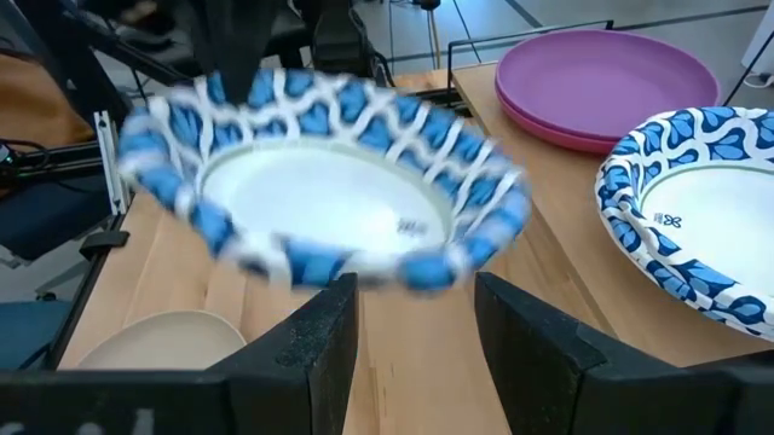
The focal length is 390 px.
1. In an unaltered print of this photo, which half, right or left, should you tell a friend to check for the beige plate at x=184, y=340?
left
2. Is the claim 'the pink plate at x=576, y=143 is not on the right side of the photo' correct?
no
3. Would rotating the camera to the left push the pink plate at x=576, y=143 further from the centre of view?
yes
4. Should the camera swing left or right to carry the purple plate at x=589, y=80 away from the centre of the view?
left
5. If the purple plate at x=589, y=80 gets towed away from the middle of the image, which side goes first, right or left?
right
